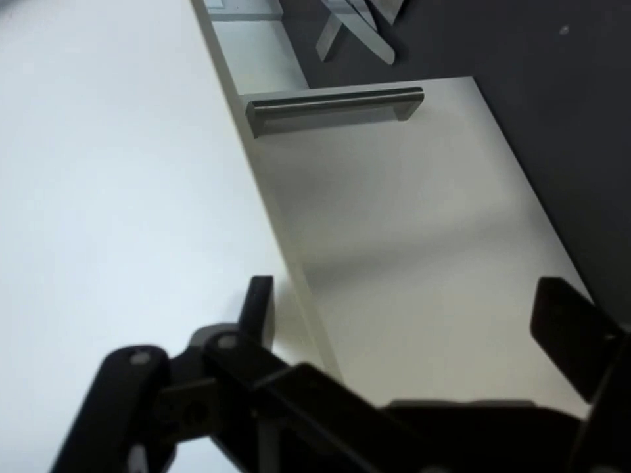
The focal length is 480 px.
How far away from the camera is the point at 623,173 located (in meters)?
0.414

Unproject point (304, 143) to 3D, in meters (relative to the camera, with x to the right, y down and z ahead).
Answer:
(-0.010, -0.082, 0.426)

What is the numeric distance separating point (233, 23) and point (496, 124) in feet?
1.904

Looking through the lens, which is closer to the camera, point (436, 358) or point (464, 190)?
point (436, 358)

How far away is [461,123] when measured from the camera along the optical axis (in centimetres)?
50.5

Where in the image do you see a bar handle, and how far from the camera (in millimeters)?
[340,104], 418 millimeters

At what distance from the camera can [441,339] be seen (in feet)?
1.283

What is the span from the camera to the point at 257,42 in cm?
90.1

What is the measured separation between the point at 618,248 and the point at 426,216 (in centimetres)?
17.2

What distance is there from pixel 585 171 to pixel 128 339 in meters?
0.422

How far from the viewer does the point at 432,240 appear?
0.430 m

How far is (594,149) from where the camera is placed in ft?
1.424

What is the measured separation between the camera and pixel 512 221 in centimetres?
47.1

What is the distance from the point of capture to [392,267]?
406mm

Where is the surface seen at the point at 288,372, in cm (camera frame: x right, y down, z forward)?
(-0.5, 2.7, 9.5)

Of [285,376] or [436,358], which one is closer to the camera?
[285,376]

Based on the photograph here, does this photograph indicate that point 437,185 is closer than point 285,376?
No

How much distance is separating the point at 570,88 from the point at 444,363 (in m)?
0.277
